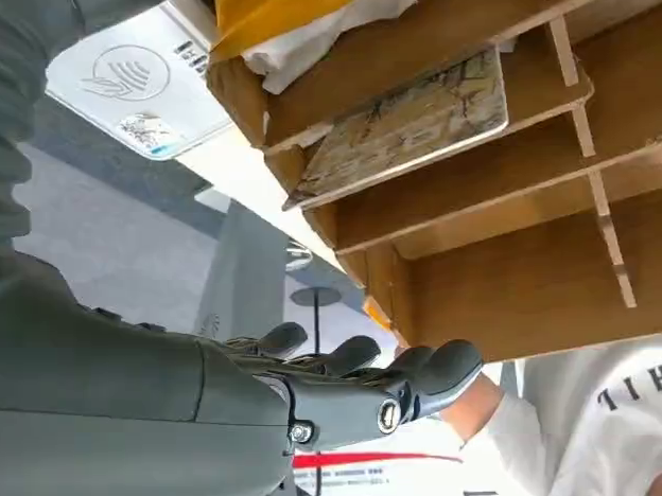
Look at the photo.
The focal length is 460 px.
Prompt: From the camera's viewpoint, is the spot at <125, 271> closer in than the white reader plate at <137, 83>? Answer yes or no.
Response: No

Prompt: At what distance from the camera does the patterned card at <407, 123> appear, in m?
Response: 0.114 m

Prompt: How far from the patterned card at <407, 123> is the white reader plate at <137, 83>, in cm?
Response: 14.1 cm

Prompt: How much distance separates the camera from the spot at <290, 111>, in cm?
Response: 16.4 cm

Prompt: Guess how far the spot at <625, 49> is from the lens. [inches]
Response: 6.1 in

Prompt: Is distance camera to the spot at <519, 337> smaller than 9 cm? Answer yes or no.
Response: No

